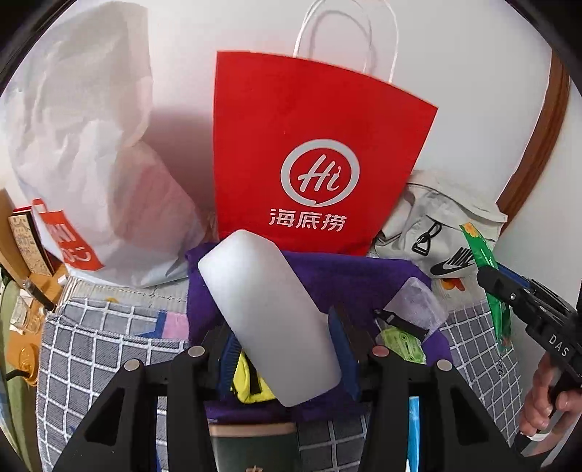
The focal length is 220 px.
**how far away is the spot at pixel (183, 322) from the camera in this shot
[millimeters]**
249 mm.

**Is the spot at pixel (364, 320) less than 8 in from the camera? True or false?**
False.

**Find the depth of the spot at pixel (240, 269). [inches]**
3.8 in.

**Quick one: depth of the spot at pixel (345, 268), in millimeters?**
324 mm.

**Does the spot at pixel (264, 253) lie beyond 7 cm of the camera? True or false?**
True.

